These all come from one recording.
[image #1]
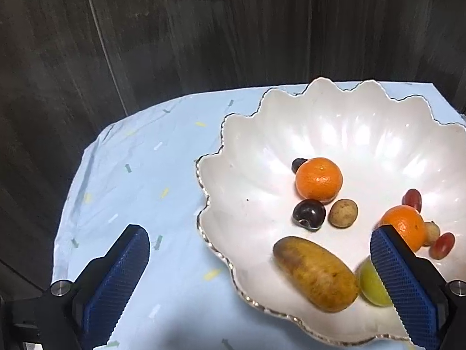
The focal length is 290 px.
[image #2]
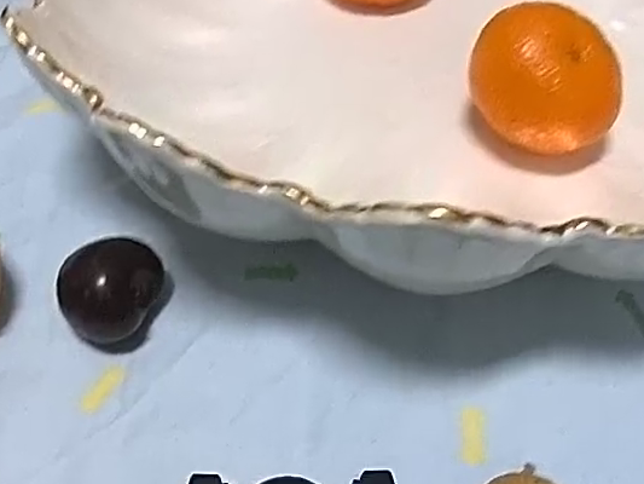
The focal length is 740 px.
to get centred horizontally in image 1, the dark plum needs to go left.
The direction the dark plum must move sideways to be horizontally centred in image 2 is right.
